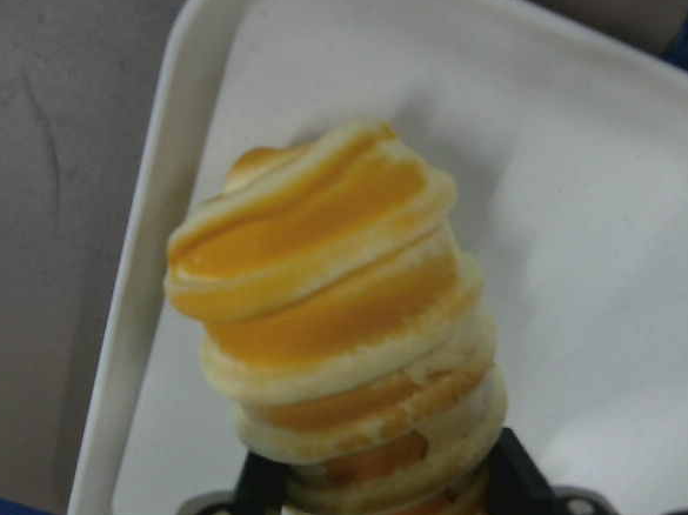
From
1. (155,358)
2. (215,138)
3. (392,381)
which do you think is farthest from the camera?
(155,358)

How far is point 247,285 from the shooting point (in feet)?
0.34

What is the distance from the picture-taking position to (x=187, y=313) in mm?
109

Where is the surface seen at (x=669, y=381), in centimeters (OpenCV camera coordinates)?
(9.6, 3.7, 16.1)

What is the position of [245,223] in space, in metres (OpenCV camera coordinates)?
(-0.019, -0.006, 0.106)

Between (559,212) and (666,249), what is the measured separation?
3.1 cm

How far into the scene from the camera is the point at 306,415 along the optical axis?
110 mm

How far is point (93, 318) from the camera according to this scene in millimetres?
157

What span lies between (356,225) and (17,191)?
0.310ft

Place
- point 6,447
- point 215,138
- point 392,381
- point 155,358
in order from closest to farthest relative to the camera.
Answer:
point 392,381, point 215,138, point 155,358, point 6,447

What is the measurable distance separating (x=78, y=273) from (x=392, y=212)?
0.10 metres

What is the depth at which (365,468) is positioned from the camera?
0.378ft

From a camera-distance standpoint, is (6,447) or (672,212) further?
(6,447)

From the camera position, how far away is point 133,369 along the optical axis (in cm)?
15.9

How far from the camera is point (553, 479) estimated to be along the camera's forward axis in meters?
0.18

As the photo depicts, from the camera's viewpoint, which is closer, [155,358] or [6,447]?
[155,358]

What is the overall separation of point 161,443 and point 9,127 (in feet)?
0.34

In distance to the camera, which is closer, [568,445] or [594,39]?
[594,39]

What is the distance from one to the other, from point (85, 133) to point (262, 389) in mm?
77

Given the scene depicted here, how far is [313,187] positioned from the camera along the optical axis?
10.5cm

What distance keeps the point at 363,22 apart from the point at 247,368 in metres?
0.08

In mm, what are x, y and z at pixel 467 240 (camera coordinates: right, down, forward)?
(32, -4, 142)

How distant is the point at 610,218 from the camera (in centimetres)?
13.8
